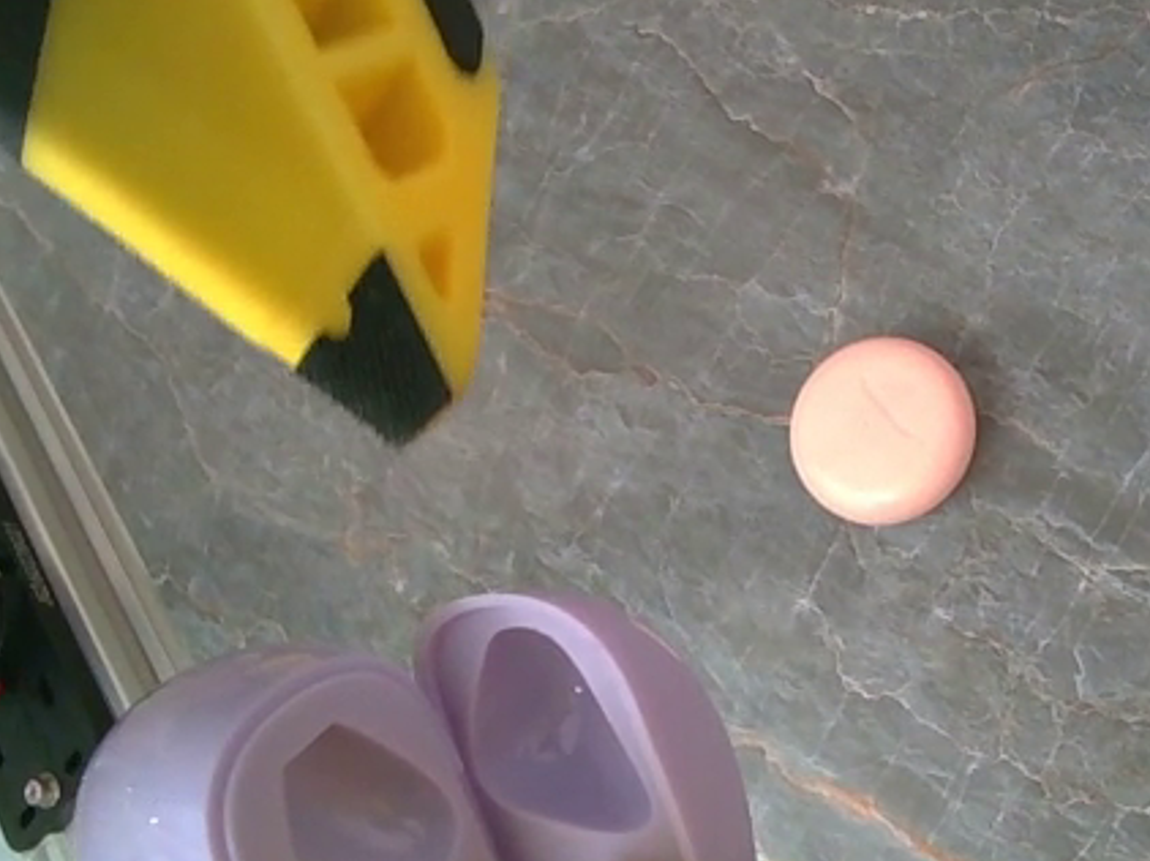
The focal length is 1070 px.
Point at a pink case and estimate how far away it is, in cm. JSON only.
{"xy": [881, 429], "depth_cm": 27.3}
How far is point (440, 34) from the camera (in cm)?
10.7
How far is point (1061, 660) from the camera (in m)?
0.269
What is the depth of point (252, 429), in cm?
40.4
